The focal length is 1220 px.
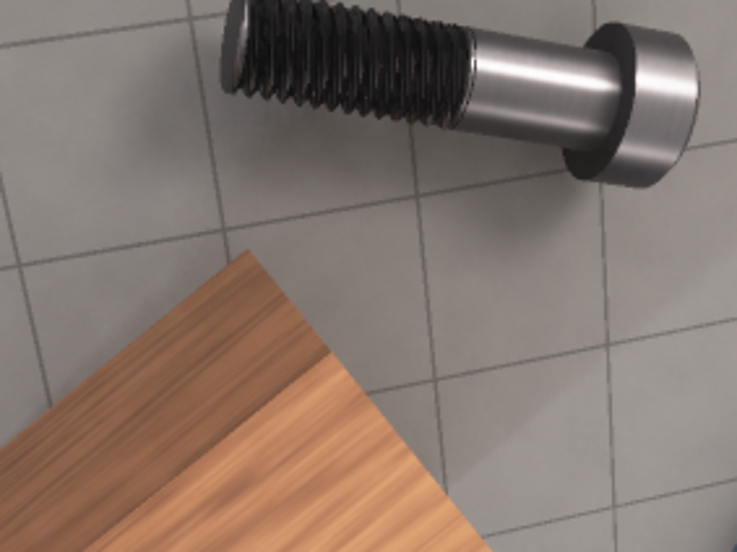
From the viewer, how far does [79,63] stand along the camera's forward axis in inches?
7.44

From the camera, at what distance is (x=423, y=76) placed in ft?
0.602

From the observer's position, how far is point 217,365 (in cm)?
16.7

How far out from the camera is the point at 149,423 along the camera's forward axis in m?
0.165

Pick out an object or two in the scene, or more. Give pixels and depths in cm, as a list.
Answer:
- bolt [475, 79]: 18.5 cm

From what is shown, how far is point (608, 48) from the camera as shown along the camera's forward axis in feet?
0.650

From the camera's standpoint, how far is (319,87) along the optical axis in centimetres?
18.3
